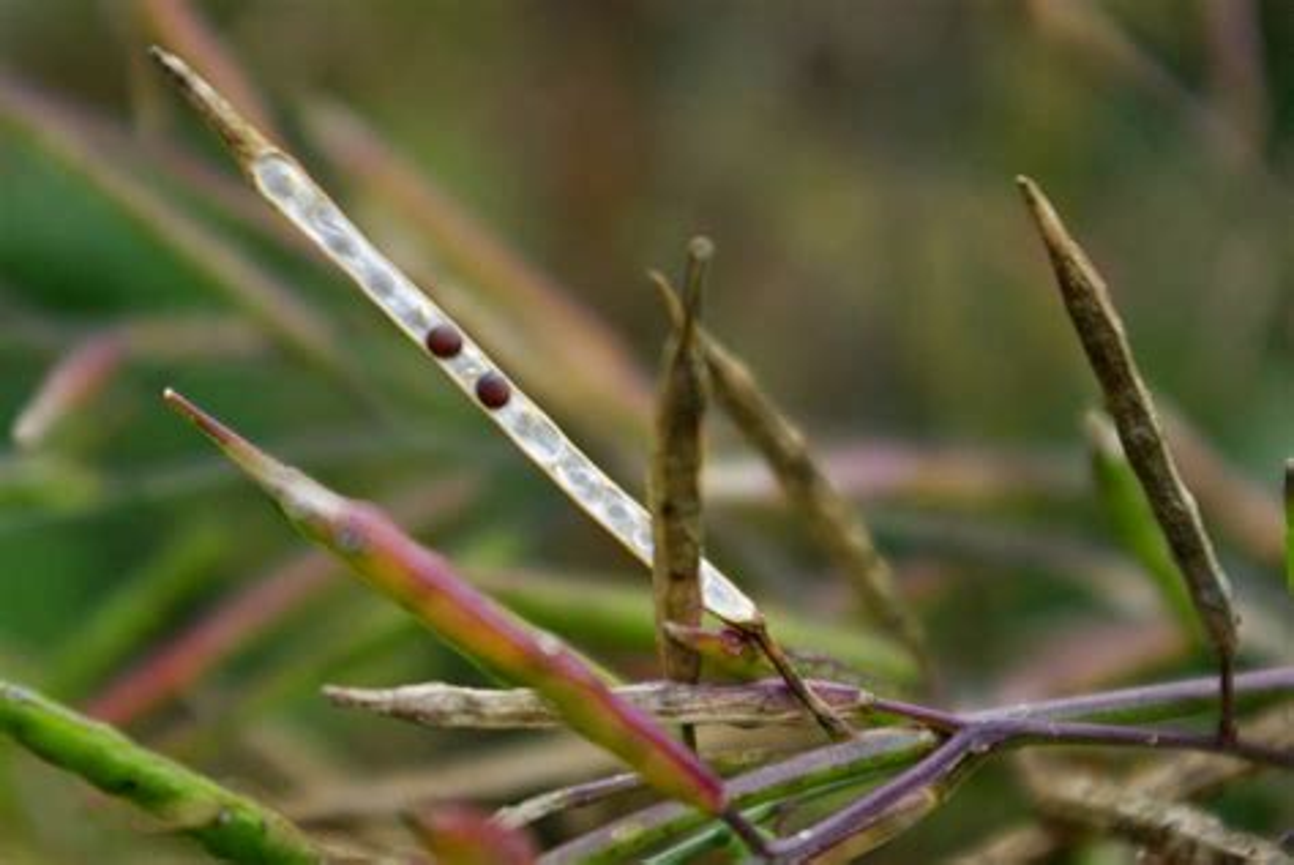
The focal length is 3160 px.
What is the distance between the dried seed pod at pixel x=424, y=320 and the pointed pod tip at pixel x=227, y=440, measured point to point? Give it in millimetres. Around 18mm.
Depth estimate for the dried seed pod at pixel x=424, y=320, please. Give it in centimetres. Around 19.0cm.
